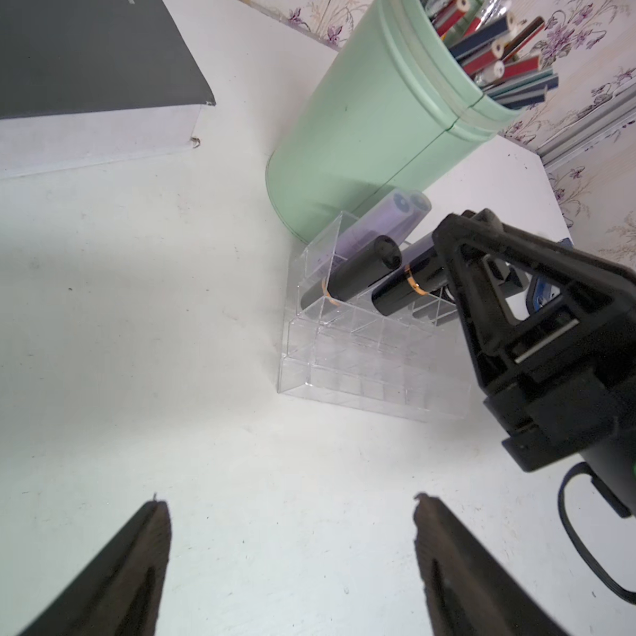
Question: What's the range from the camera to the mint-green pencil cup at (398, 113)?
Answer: 189 millimeters, roughly.

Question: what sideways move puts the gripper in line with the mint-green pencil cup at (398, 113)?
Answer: My estimate is 55 millimeters right.

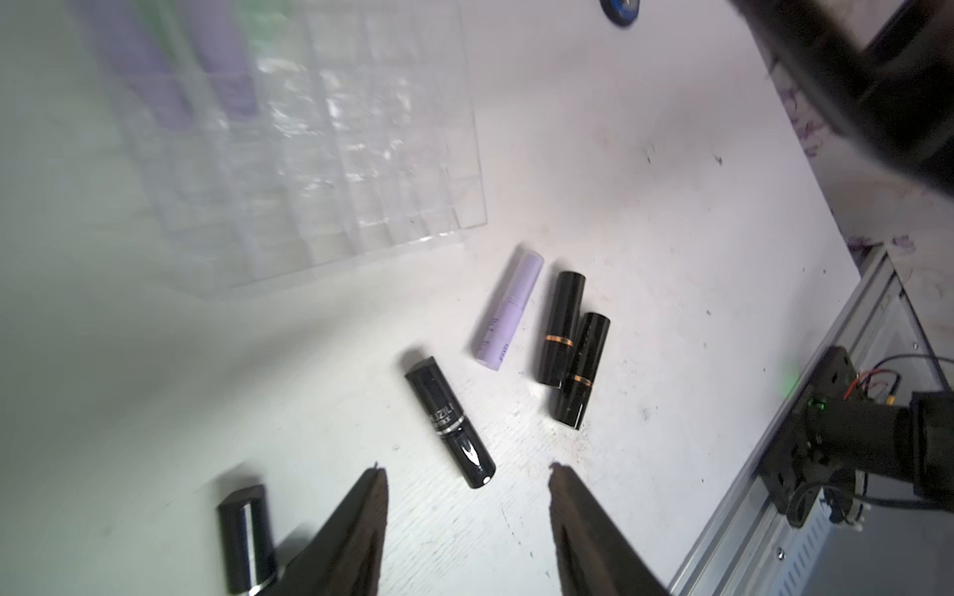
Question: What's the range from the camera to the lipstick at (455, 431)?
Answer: 194 millimeters, roughly.

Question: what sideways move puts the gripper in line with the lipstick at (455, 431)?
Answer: My estimate is 9 millimeters left.

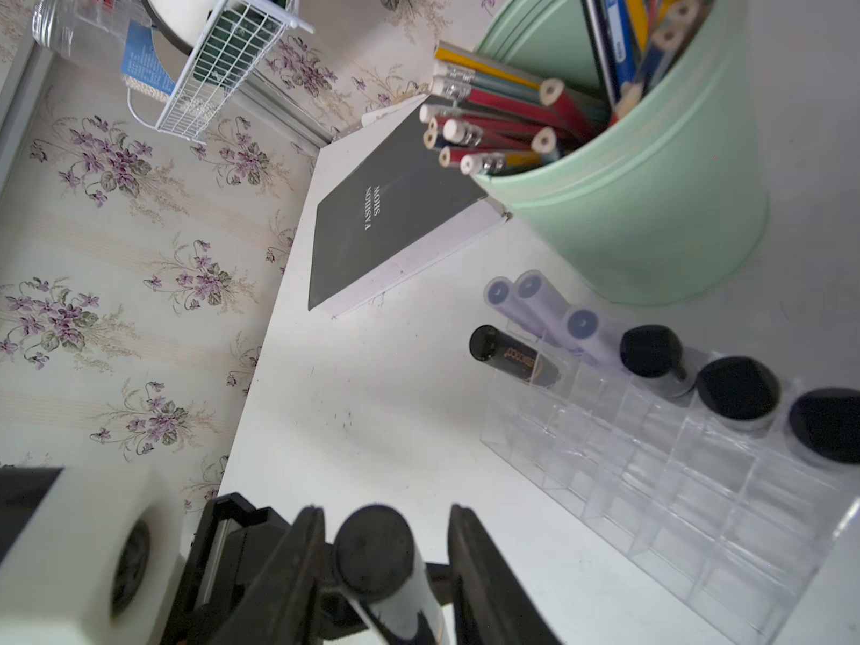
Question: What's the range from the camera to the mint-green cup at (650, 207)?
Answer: 147 millimeters, roughly.

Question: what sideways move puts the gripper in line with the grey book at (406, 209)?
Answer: My estimate is 24 millimeters right.

